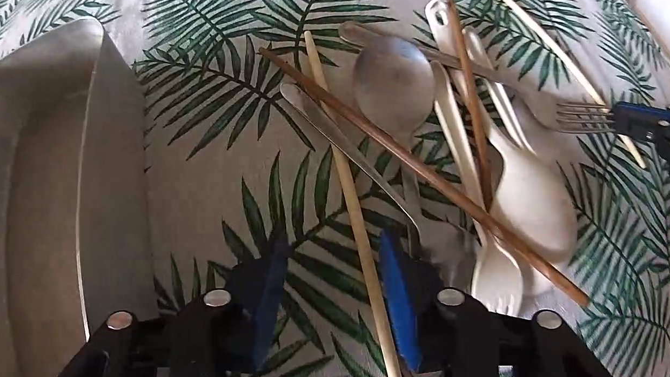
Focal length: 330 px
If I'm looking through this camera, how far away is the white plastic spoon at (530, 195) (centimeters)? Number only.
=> 12.6
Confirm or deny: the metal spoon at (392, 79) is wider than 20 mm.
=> yes
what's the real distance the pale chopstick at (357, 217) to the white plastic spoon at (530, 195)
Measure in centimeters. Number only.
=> 7.7
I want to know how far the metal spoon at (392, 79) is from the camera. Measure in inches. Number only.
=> 6.5
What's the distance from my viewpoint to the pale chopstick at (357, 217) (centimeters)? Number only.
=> 14.3
